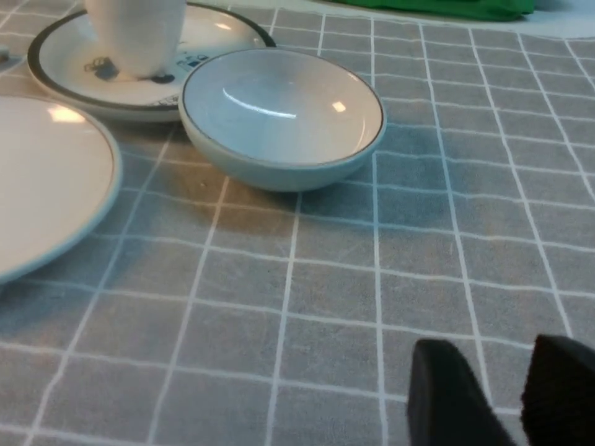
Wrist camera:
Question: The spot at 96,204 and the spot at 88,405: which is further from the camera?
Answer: the spot at 96,204

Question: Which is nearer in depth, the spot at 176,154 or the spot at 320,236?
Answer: the spot at 320,236

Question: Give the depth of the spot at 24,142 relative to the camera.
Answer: 36.2 centimetres

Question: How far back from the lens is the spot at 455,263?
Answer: 32.3 centimetres

